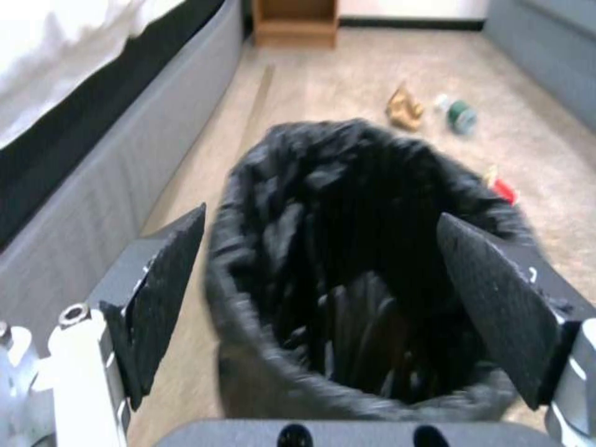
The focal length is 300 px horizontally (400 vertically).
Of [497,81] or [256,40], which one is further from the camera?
[256,40]

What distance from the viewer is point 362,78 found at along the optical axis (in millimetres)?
1206

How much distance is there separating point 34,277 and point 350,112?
2.910 feet

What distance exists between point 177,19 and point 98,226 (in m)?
0.509

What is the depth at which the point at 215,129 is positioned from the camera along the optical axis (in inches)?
37.17

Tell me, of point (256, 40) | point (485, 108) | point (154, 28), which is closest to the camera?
point (154, 28)

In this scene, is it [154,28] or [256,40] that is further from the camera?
[256,40]

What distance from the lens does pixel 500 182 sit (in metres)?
0.699

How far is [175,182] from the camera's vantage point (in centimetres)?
77.1

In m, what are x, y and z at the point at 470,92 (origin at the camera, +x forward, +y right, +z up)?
(1.129, 0.650, 0.365)

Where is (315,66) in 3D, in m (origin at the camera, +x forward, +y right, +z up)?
(1.294, 0.077, 0.500)

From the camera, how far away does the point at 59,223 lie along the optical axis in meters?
0.427

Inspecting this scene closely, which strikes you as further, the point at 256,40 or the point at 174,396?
the point at 256,40

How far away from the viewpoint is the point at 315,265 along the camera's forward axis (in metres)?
0.381

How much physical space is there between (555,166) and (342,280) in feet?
2.545

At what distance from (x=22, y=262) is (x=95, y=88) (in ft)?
0.787

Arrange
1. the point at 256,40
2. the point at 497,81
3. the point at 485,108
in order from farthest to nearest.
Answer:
the point at 256,40, the point at 497,81, the point at 485,108

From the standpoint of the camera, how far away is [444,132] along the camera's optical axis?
0.939m

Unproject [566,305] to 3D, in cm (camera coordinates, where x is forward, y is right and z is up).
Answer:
(7.9, 7.1, -1.7)

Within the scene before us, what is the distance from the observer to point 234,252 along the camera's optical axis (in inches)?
9.15

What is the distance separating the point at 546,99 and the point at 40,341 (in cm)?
150.0

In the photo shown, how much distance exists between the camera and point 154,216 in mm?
686

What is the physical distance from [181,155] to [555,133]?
1125 millimetres
